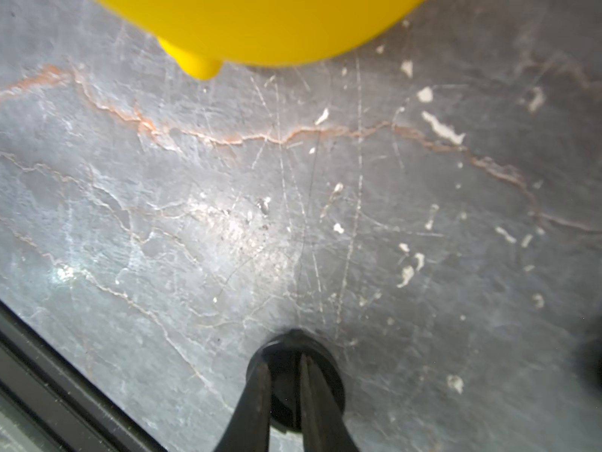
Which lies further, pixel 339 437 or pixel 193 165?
pixel 193 165

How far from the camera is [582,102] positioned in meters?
0.072

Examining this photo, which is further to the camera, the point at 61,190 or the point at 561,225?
the point at 61,190

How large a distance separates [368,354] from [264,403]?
0.136 feet

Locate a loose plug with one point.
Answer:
(328,376)

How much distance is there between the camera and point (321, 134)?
0.084 meters

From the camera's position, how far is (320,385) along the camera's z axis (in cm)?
7.8

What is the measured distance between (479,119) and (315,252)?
2.41 inches

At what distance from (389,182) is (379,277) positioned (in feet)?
0.098

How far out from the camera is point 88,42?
3.66 inches

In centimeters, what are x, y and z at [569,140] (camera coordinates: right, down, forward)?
(7.2, -2.2, 7.3)

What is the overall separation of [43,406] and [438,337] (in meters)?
0.200

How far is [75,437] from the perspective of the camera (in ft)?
0.421

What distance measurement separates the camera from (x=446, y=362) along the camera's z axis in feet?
0.291

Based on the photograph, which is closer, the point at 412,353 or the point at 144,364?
the point at 412,353

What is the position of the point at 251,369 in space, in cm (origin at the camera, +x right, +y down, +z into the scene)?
(-2.0, 5.3, 10.0)

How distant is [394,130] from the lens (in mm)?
80

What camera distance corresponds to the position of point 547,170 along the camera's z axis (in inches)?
2.96
